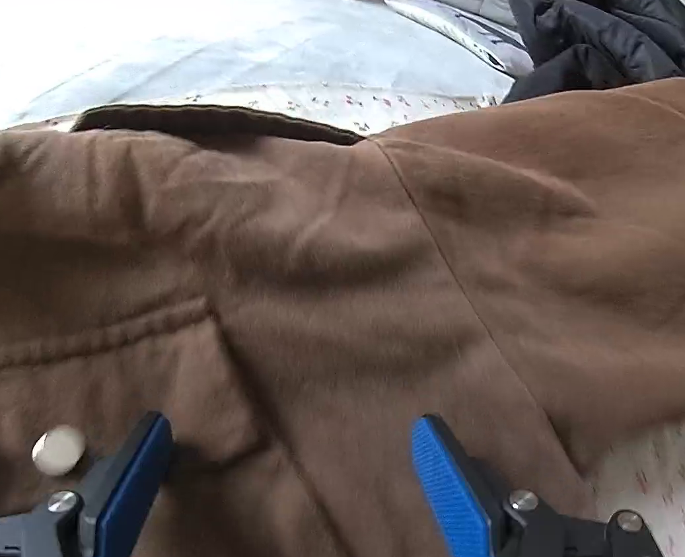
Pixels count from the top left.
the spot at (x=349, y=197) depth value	0.166 m.
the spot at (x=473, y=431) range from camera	0.130 m.
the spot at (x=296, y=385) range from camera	0.128 m.
